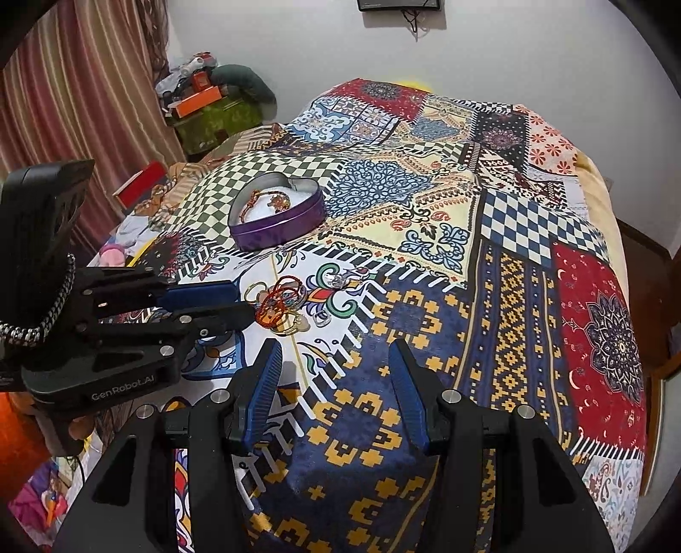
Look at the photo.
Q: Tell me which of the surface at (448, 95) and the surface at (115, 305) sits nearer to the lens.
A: The surface at (115, 305), I think.
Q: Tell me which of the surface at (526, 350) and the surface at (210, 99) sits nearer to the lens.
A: The surface at (526, 350), I think.
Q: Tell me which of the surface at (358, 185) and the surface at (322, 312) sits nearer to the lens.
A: The surface at (322, 312), I think.
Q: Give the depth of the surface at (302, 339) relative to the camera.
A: Looks like 150 mm.
